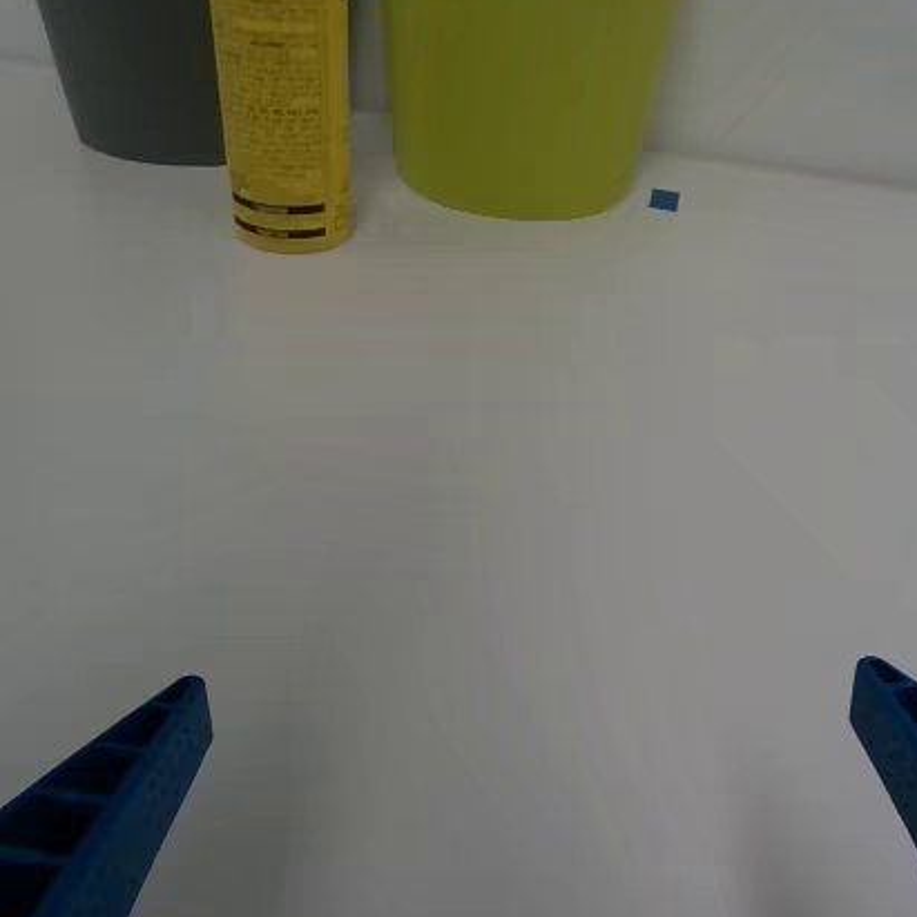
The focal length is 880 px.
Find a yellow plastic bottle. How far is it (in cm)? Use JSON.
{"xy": [277, 50], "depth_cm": 40.4}
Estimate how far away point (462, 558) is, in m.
0.291
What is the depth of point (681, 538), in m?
0.310
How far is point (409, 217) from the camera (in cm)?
52.3
